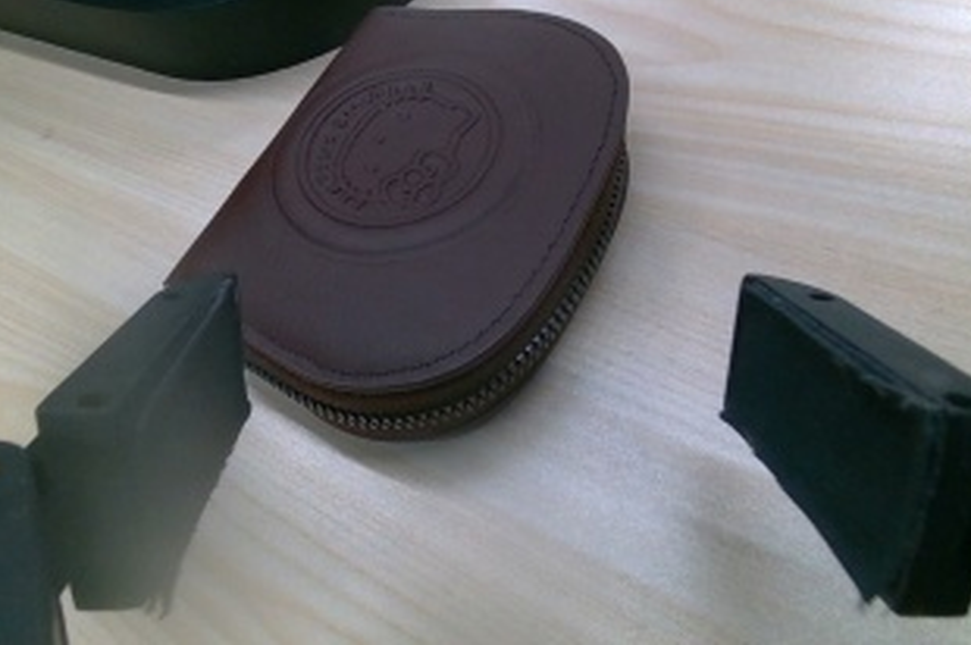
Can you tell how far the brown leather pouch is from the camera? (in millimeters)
142
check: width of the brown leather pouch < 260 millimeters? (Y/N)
Y
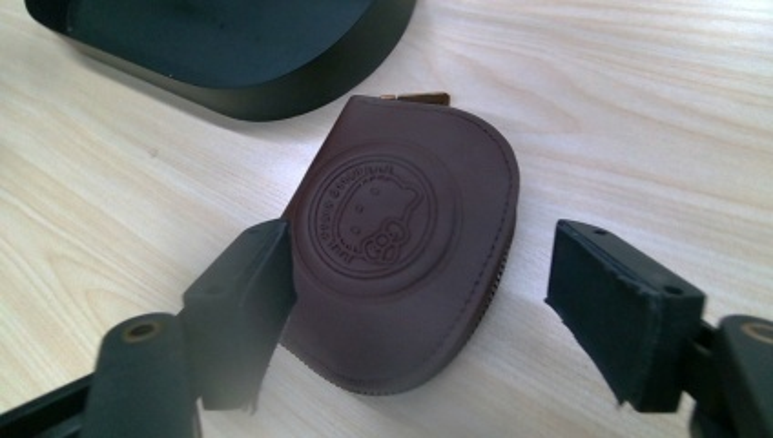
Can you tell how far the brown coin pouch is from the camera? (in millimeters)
142
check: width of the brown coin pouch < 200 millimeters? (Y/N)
Y
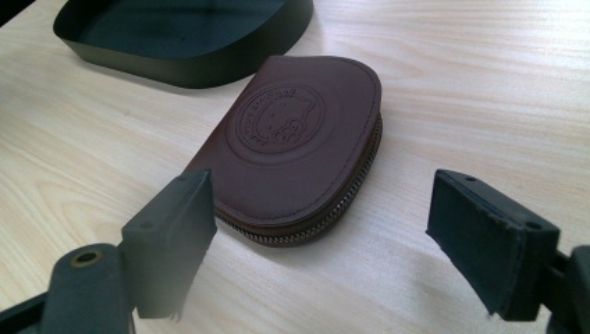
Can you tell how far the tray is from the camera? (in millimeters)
271
